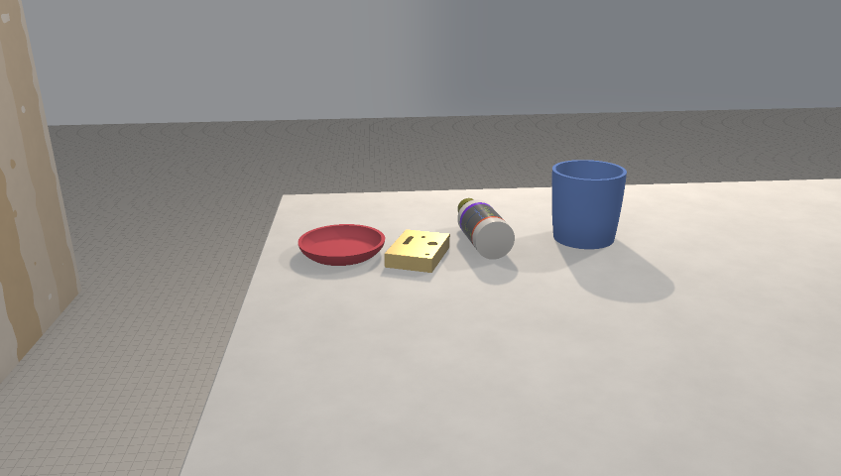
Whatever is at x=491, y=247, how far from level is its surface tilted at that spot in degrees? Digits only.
90

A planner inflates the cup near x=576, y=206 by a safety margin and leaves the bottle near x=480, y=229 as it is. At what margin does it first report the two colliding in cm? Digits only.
7

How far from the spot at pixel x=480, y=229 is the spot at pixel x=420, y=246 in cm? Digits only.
8

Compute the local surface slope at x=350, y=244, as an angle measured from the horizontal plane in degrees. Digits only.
0

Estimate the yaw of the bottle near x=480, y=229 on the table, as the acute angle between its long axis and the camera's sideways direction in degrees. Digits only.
78

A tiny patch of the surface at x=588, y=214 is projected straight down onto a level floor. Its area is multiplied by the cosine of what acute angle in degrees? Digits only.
86

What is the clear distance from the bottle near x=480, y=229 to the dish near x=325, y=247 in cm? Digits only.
10

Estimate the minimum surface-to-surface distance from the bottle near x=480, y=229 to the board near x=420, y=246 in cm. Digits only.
2

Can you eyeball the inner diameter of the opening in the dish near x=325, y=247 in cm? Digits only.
10

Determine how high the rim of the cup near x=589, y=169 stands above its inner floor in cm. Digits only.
9

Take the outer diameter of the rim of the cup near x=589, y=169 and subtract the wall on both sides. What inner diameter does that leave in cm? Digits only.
9

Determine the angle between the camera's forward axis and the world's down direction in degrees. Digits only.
68

